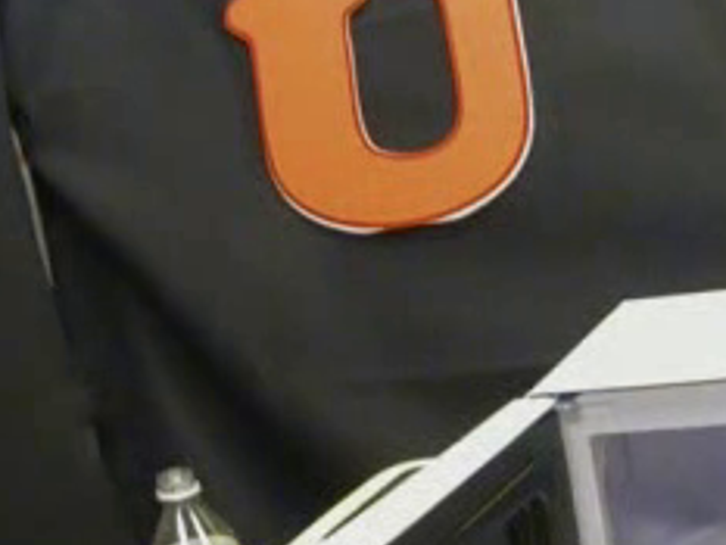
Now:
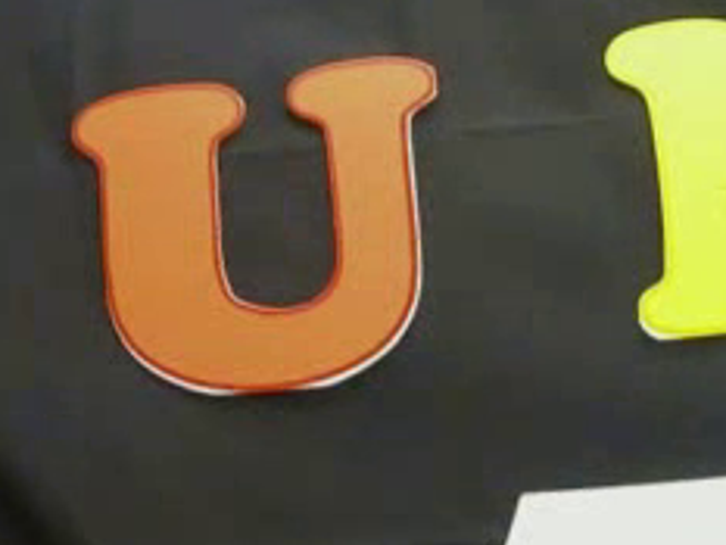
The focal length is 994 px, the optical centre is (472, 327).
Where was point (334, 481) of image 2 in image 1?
[473, 307]
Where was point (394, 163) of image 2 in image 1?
[502, 17]
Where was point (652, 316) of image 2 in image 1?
out of view
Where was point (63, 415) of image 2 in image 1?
[236, 263]
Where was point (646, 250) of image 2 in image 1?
out of view
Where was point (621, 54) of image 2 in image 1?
out of view
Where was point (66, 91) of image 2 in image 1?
out of view
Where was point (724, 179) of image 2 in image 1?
out of view
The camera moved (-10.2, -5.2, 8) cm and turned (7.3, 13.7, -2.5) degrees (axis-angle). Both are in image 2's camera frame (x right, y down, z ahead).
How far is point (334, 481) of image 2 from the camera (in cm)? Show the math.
In image 1: (473, 307)
Lens distortion: too large to triangulate
Depth ≈ 77.6 cm
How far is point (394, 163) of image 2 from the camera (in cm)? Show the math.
In image 1: (502, 17)
Lens distortion: too large to triangulate
Depth ≈ 77.5 cm
